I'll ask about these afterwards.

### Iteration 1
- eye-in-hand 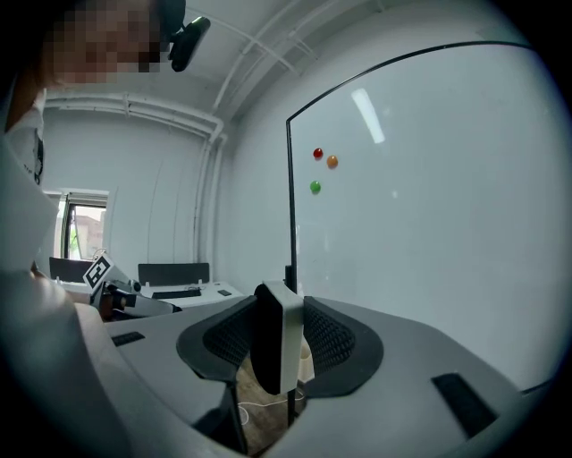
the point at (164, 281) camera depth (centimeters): 110.1
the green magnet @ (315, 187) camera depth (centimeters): 35.1

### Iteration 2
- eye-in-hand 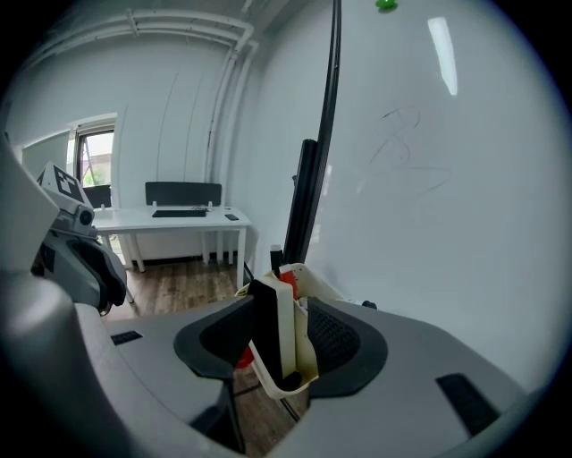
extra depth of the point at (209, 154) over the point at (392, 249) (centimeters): 110.4
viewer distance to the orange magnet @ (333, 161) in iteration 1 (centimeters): 31.3
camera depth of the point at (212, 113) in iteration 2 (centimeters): 104.3
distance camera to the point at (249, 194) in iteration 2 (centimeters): 130.5
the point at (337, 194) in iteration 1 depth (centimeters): 30.8
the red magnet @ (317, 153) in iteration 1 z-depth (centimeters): 35.0
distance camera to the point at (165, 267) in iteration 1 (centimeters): 113.7
